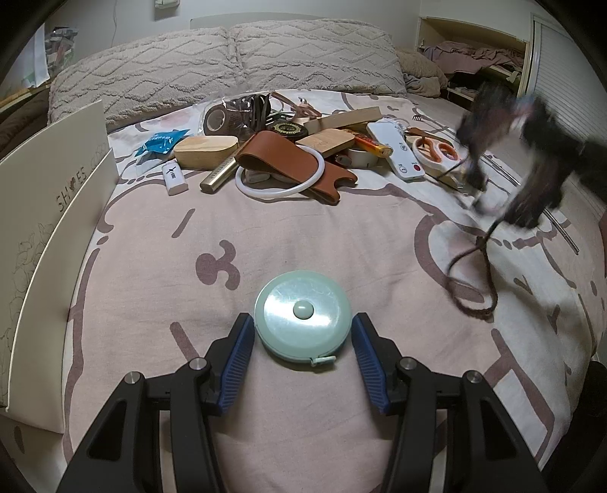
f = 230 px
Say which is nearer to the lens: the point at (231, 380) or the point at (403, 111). the point at (231, 380)
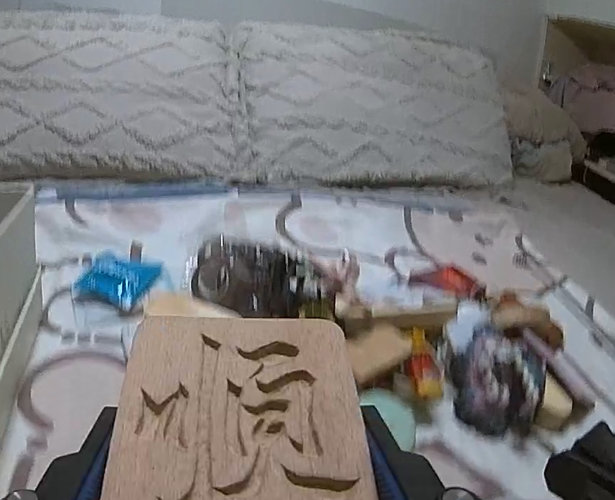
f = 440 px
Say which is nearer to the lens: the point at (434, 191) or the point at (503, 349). the point at (503, 349)
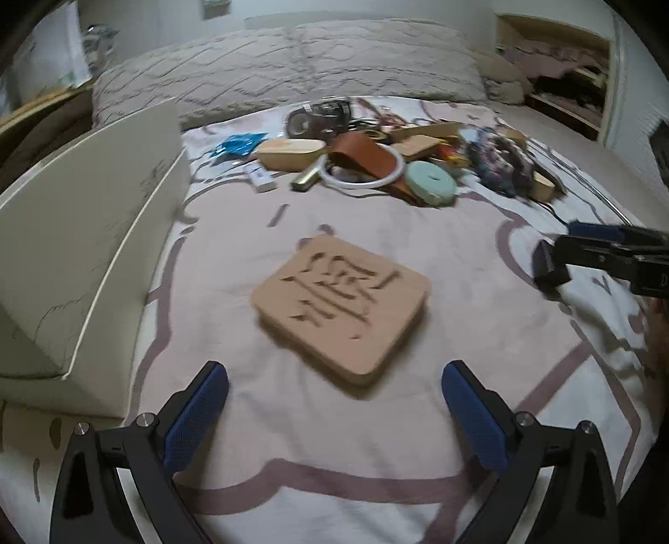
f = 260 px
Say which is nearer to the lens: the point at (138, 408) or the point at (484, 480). the point at (484, 480)
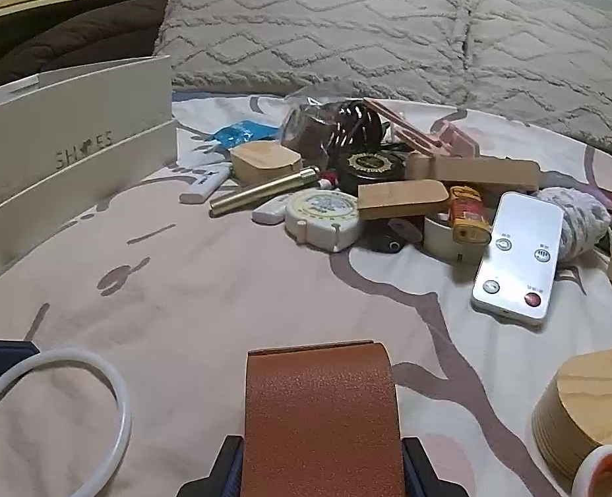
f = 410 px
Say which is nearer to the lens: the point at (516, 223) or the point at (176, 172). the point at (516, 223)
